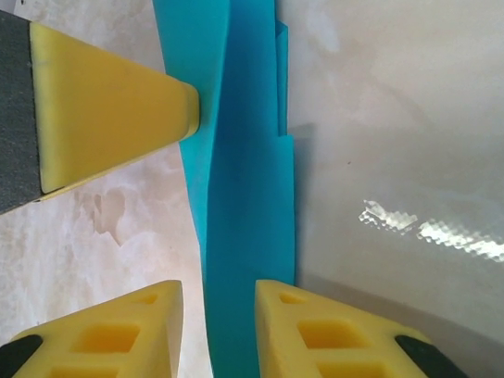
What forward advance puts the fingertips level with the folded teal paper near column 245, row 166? 36 millimeters ahead.
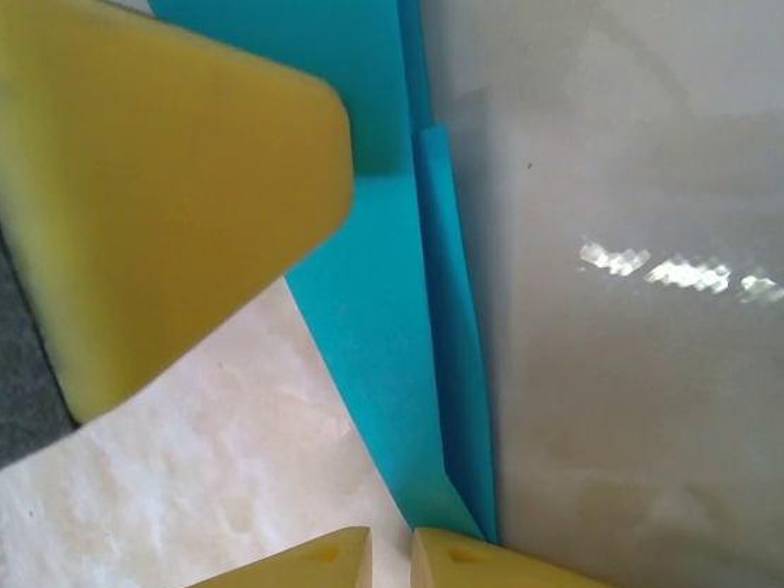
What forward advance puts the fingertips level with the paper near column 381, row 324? 6 millimeters ahead.
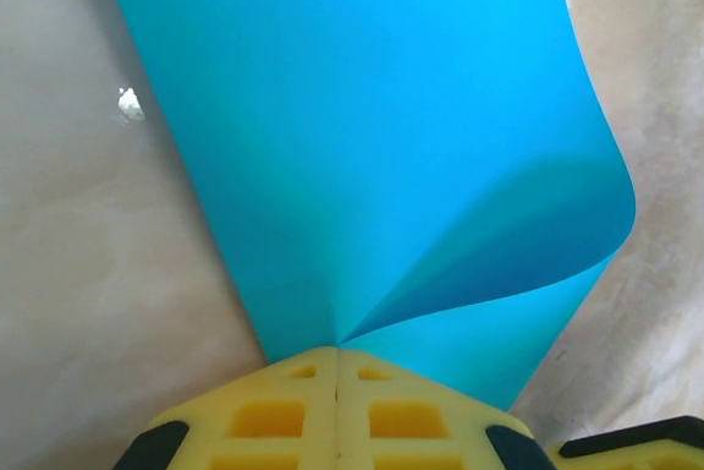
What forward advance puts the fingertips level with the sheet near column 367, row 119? 17 millimeters ahead.
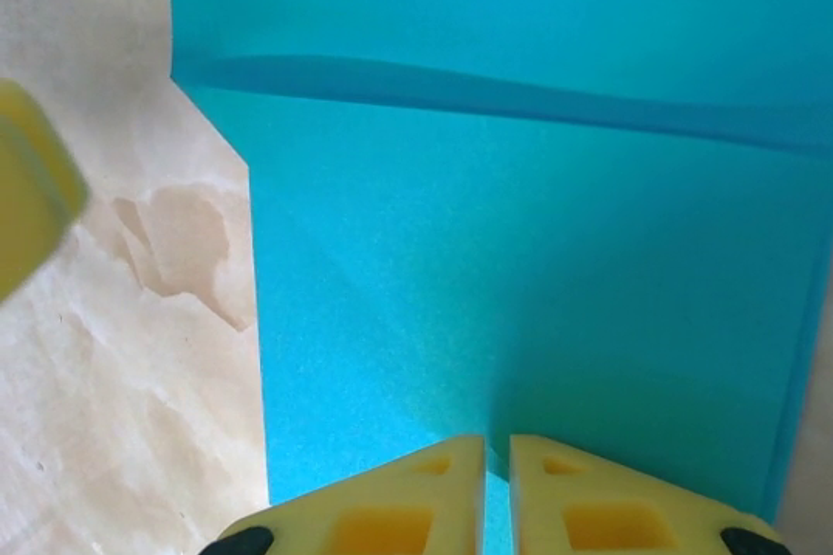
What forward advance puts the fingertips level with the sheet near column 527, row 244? 6 millimeters ahead.
